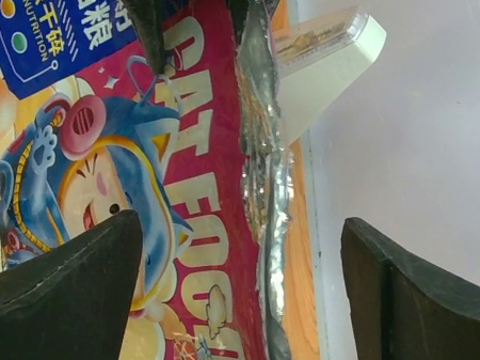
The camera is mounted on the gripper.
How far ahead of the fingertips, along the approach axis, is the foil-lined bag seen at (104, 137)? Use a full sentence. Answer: The approach-axis offset between the TCP and the foil-lined bag seen at (104, 137) is 6.5 cm.
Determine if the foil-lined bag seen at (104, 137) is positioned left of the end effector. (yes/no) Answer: Yes
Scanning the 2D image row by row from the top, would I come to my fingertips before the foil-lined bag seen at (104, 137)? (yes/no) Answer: No.
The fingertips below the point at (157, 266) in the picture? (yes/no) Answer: No.
